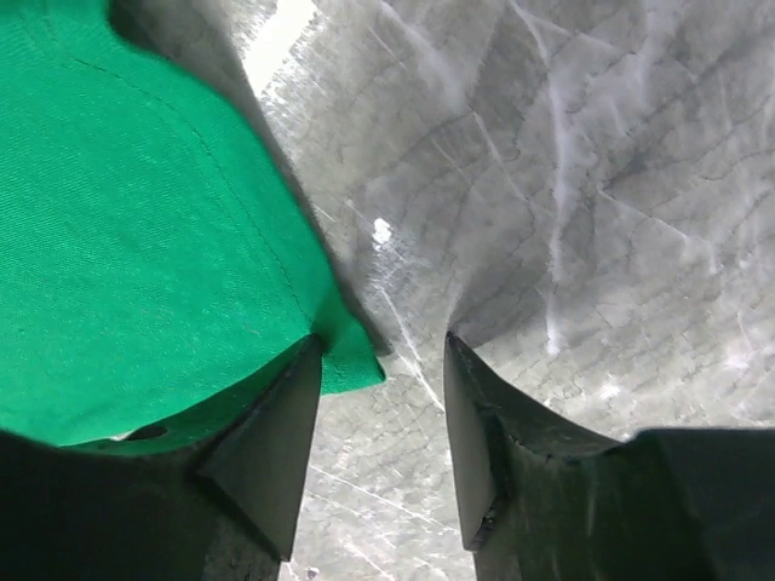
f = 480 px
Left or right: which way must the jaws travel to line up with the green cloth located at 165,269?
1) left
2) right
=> 1
